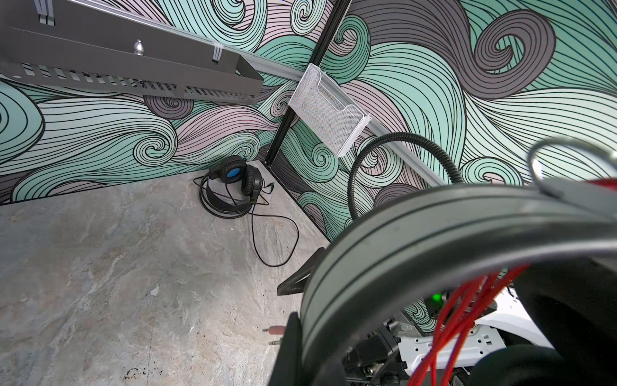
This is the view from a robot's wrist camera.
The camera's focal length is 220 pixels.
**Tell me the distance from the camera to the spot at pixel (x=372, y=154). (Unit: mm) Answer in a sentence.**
The spot at pixel (x=372, y=154) is at a depth of 759 mm.

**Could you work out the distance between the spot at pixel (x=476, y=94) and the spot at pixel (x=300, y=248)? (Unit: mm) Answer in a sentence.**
Measured in 3D, the distance from the spot at pixel (x=476, y=94) to the spot at pixel (x=300, y=248) is 655 mm.

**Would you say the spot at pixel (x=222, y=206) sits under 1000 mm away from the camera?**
Yes.

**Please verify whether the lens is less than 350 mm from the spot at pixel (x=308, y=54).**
No.

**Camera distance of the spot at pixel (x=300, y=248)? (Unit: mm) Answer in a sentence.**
The distance from the camera to the spot at pixel (x=300, y=248) comes out to 768 mm.

